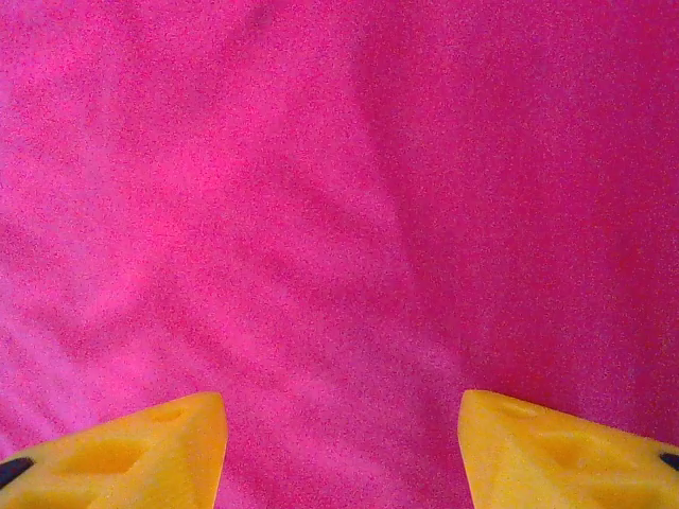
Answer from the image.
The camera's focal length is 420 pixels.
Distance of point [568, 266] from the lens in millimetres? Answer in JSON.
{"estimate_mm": 84}
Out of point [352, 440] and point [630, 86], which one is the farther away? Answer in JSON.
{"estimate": "point [352, 440]"}
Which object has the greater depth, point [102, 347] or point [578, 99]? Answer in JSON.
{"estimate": "point [102, 347]"}
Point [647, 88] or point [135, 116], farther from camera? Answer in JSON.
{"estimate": "point [135, 116]"}
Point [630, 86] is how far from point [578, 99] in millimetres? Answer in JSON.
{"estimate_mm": 8}
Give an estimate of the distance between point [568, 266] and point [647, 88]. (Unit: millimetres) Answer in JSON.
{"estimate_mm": 34}
